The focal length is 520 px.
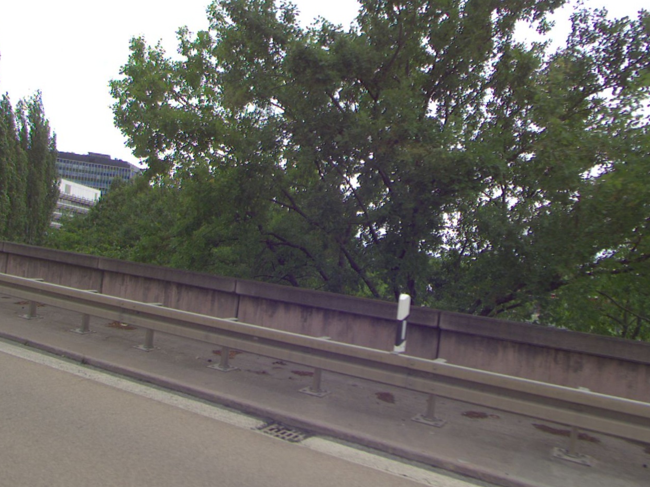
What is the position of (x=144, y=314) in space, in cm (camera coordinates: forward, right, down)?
(669, -233, 89)

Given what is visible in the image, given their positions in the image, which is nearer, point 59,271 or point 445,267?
point 59,271

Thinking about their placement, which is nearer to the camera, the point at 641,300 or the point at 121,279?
the point at 121,279

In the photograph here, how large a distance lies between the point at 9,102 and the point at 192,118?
143 feet

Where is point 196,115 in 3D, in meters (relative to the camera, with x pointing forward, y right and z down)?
(9.88, -2.43, -2.33)

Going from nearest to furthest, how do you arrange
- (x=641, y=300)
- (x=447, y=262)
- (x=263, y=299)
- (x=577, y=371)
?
(x=577, y=371)
(x=263, y=299)
(x=641, y=300)
(x=447, y=262)

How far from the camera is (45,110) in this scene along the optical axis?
56415 mm

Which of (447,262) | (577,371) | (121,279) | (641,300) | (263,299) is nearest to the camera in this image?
(577,371)

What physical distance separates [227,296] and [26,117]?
5767 centimetres

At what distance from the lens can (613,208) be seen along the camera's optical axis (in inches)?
250

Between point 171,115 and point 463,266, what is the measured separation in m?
10.5

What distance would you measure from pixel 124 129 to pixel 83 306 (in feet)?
17.0

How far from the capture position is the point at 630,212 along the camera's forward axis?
5951 mm

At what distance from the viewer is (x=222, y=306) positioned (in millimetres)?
7720

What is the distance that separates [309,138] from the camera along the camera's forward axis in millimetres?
7174

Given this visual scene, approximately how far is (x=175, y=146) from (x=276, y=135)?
3568 millimetres

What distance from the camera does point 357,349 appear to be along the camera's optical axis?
6.62 metres

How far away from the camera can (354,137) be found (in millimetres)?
6900

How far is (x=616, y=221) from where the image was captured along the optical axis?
6024 millimetres

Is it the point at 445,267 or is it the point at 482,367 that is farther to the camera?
the point at 445,267

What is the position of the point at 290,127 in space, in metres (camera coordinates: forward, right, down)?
(7.64, -0.50, -1.64)

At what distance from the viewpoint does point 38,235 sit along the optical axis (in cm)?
5605

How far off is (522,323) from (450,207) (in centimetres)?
183
